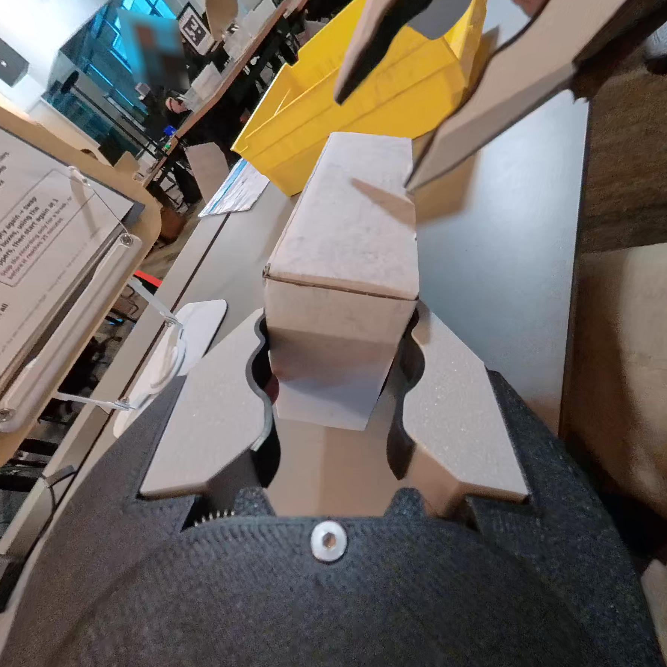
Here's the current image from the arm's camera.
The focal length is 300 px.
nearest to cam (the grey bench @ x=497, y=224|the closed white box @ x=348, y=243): The closed white box
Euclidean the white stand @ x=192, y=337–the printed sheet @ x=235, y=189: 42.2 cm
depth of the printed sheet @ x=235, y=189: 69.8 cm
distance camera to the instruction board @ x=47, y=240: 29.7 cm
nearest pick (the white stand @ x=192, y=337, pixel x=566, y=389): Pixel x=566, y=389
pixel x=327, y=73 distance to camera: 47.7 cm
